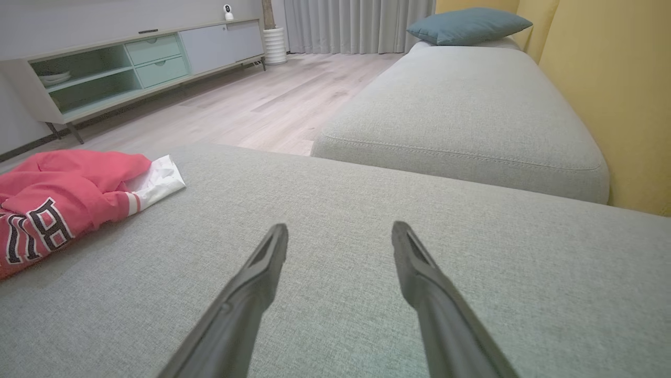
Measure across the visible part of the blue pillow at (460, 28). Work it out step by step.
Real size ≈ 55.4 cm
Edges: (412, 35), (526, 19)
Size in pixels = √((526 − 412)² + (35 − 19)²) = 115 px
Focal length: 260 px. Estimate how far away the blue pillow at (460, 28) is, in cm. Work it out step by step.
Distance = focal length × real size / size in pixels = 260 × 55.4 / 115 = 125.3 cm
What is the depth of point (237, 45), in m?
2.45
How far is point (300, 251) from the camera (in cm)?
22.8
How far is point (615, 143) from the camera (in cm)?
43.2
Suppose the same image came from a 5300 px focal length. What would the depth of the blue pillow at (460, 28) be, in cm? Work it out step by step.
Distance = focal length × real size / size in pixels = 5300 × 55.4 / 115 = 2553.2 cm
